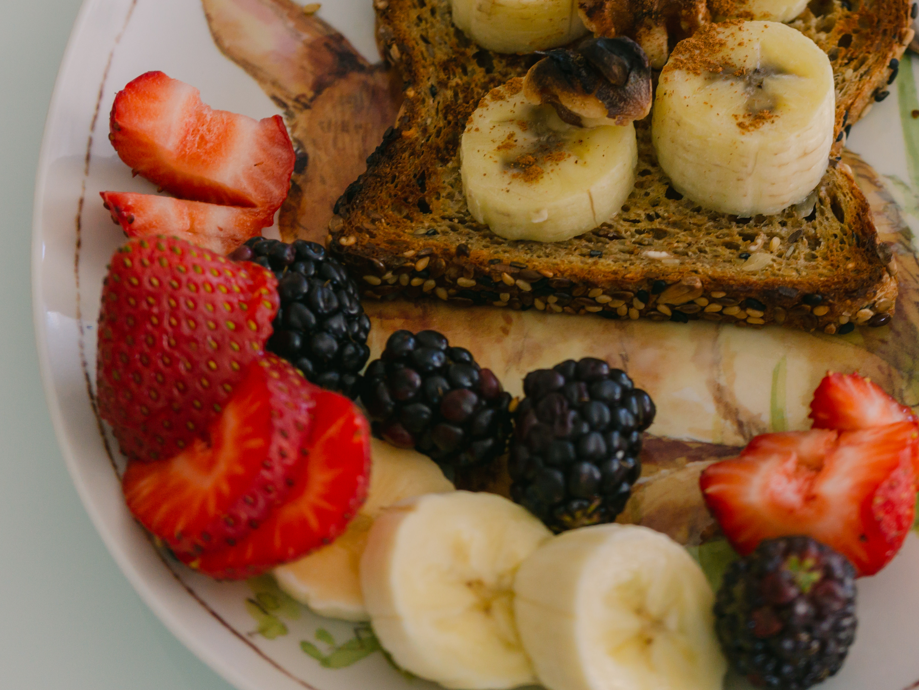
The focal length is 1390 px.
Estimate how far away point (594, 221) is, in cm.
26.4
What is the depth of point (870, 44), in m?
0.286
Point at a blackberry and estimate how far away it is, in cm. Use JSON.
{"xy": [577, 443], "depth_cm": 22.3}
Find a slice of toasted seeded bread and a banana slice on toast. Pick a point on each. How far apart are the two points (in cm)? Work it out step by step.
Slice of toasted seeded bread: pixel (655, 219), depth ≈ 27.0 cm
Banana slice on toast: pixel (744, 117), depth ≈ 25.4 cm
Gap across the image ≈ 2.4 cm
Depth gap = 27.0 − 25.4 = 1.6 cm
Distance = √(gap across the image² + depth gap²) = √(2.4² + 1.6²) = 2.9 cm
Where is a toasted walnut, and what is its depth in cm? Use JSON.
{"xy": [638, 6], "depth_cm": 26.3}
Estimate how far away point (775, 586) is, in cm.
20.6
